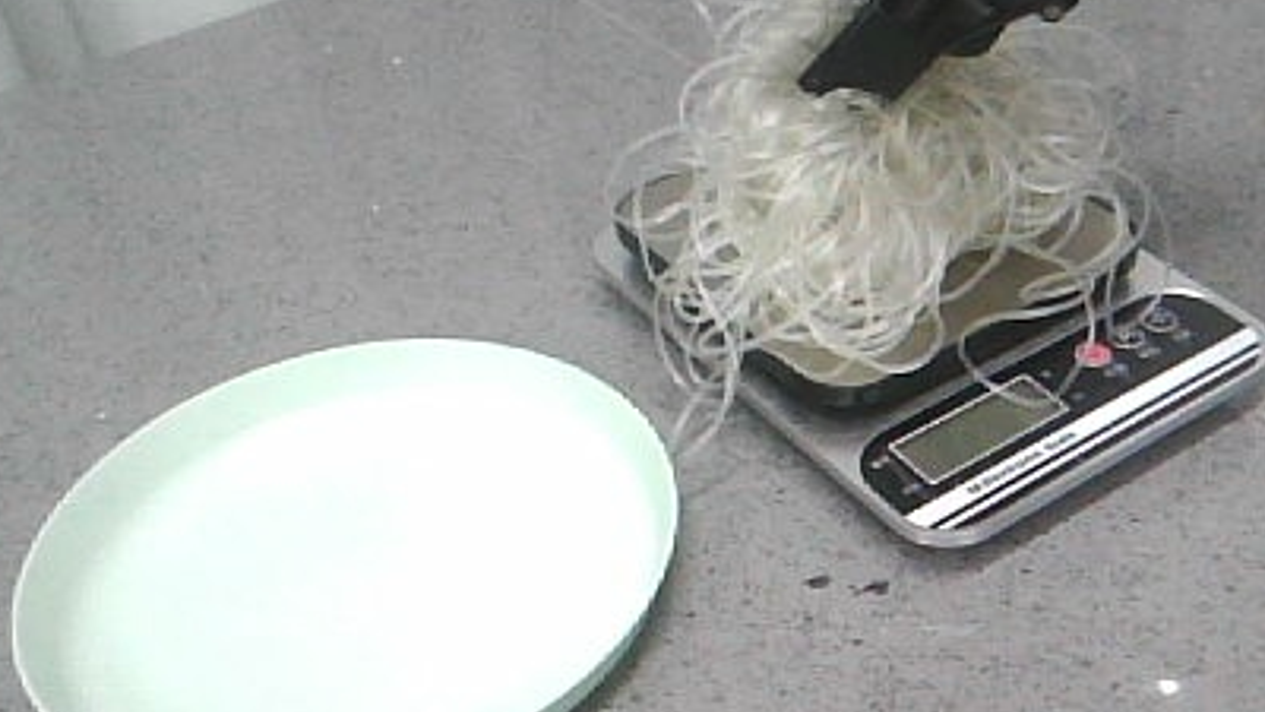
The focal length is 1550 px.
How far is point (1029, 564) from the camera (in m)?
0.45
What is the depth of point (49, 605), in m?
0.43
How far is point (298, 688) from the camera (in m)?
0.42
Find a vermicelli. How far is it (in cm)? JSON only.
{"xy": [864, 178], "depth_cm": 45.7}
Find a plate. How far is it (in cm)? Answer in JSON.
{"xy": [343, 577], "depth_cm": 45.2}
